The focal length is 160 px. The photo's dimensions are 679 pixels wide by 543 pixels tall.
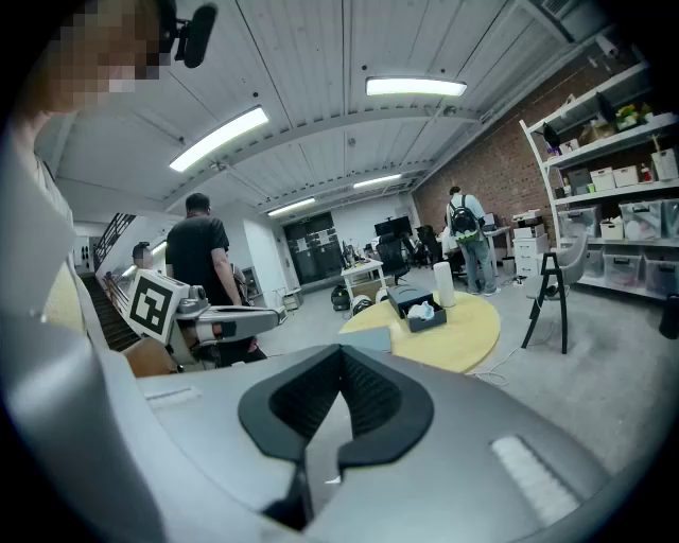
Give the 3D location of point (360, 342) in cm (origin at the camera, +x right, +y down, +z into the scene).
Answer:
(6.4, 25.5, 52.0)

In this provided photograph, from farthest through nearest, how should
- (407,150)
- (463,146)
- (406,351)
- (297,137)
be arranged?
(407,150)
(463,146)
(297,137)
(406,351)

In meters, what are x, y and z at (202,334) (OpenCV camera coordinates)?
(-0.153, 0.073, 0.135)

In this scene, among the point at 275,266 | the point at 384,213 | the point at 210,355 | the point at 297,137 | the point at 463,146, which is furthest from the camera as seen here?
the point at 384,213

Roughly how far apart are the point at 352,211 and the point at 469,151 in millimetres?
3423

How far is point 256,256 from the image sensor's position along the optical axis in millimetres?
3373

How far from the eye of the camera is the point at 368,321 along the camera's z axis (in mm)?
677

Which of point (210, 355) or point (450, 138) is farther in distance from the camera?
point (450, 138)

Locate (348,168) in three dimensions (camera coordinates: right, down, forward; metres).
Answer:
(0.160, -2.293, 3.325)

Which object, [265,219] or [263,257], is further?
[265,219]

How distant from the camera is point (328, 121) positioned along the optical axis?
68.73 inches

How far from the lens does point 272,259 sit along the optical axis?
4.09 m

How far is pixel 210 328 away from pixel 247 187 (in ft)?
11.99

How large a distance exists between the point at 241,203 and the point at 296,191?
1.38m

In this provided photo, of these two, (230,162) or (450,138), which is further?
(450,138)

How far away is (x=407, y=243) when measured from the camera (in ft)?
14.86

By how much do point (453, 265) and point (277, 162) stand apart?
3483 millimetres

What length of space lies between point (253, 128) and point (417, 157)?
3.71 metres

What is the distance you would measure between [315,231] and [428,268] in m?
3.47

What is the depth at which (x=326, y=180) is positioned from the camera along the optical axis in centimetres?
367.9

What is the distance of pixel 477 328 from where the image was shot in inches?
14.73

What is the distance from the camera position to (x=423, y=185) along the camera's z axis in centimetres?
434.2

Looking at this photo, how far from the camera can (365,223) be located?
482.4 cm
